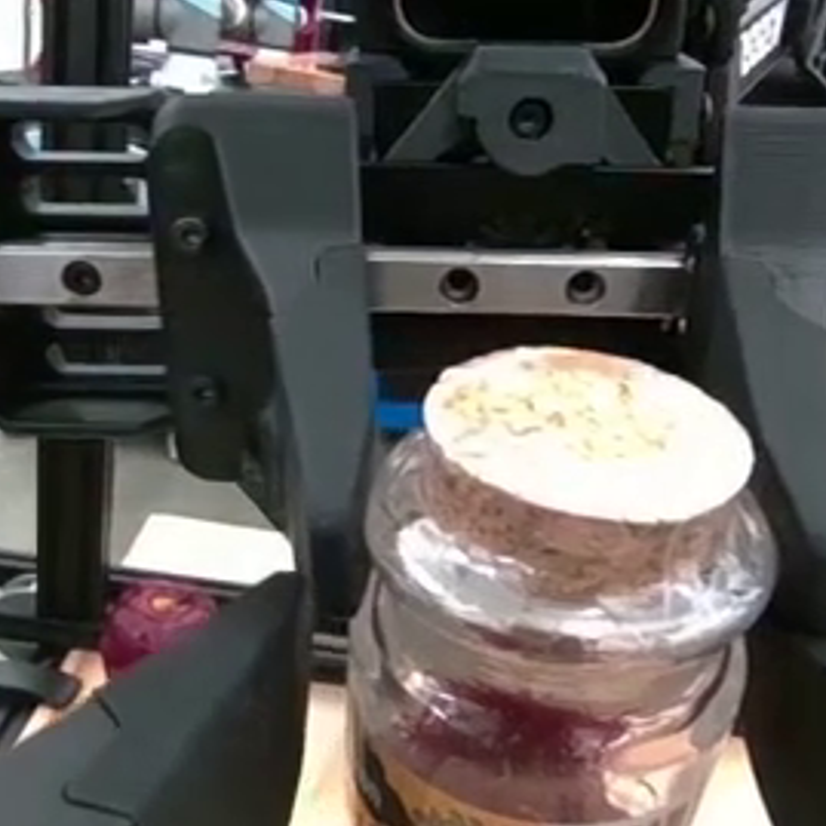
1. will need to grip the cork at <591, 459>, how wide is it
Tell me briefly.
Close to 0.028 m.
